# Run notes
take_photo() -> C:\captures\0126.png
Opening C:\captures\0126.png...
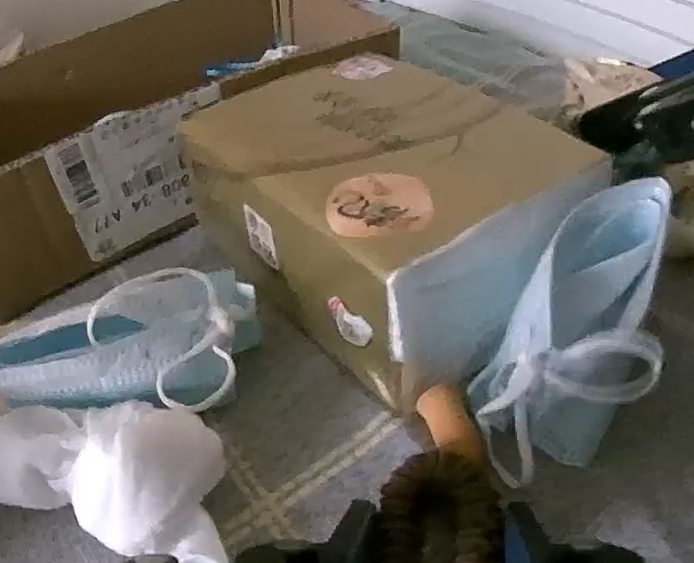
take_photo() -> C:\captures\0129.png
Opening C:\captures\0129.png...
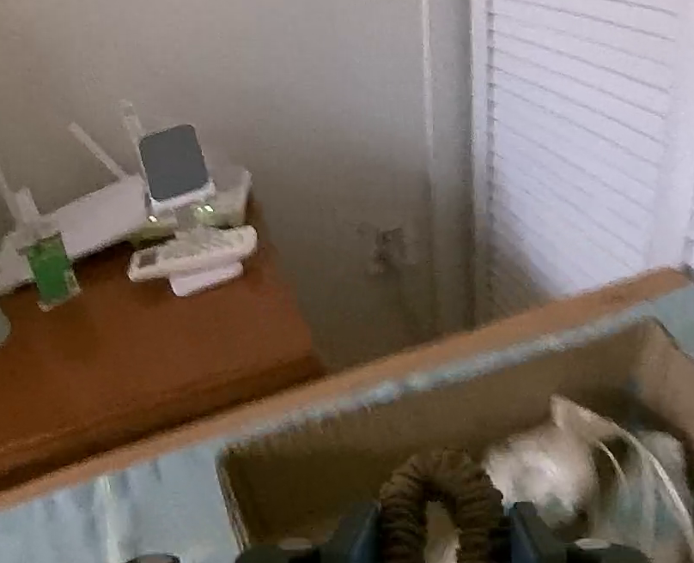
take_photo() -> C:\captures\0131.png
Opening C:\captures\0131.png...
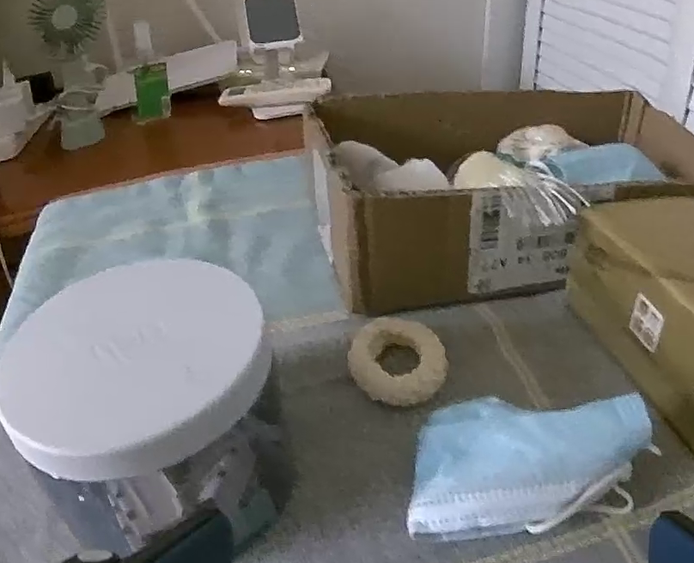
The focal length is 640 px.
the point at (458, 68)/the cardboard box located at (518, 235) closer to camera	the cardboard box located at (518, 235)
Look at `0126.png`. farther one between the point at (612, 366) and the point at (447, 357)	the point at (447, 357)
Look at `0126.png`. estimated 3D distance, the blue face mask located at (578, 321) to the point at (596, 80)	14 centimeters
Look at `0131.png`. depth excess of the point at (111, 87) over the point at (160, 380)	66 centimeters
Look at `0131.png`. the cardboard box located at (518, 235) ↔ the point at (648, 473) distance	13 centimeters
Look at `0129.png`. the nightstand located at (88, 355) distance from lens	56 centimeters
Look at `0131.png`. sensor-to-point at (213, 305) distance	21 centimeters
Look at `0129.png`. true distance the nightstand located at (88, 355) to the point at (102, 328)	4 centimeters
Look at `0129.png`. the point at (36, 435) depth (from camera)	48 centimeters
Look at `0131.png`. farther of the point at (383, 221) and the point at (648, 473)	the point at (383, 221)
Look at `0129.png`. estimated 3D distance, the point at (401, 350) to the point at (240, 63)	56 centimeters
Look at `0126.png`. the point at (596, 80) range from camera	25 centimeters
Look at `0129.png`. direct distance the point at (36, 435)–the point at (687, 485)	48 centimeters
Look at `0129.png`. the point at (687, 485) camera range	26 centimeters
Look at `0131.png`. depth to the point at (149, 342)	20 centimeters
